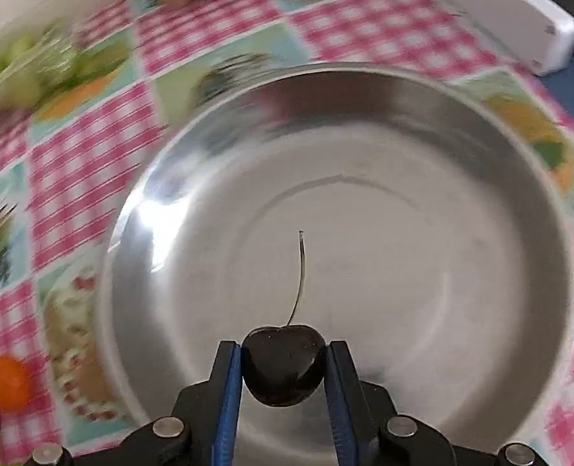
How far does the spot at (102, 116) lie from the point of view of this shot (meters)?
0.276m

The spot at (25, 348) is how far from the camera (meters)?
0.207m

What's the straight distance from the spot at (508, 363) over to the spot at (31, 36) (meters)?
0.500m

